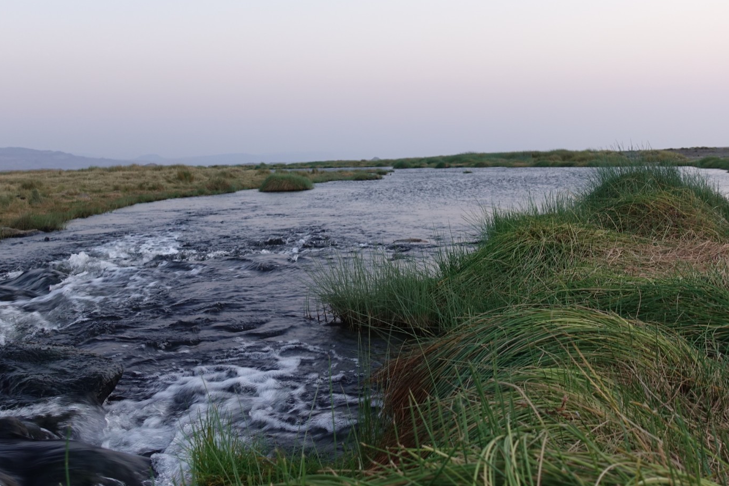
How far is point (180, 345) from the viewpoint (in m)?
6.18

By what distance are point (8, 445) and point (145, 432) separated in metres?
0.84

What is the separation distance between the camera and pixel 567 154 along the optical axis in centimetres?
5608

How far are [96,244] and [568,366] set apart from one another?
11842 mm

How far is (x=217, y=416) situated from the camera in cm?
289

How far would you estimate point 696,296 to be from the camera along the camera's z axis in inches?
168

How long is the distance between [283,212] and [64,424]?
14.3 meters

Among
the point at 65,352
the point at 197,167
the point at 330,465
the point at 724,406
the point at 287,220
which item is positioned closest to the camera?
the point at 330,465

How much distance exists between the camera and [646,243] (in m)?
6.95

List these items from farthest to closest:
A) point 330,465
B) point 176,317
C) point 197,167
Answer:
point 197,167, point 176,317, point 330,465

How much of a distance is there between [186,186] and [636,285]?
2540 cm

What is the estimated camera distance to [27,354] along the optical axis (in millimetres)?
5278

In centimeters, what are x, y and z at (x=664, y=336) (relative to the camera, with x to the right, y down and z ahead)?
(158, 49, 340)

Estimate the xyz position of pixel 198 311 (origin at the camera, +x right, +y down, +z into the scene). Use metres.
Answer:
(-2.06, 0.84, 7.49)

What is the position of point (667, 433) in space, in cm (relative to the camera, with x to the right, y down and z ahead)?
(104, 65, 223)

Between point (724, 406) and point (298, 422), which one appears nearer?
point (724, 406)

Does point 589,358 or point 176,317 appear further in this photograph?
point 176,317

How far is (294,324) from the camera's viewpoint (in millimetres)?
6749

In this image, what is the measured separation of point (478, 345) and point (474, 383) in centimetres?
33

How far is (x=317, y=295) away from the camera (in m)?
6.87

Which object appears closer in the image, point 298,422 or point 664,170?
point 298,422

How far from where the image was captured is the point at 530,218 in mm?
6969

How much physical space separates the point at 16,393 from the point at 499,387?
4.14 meters
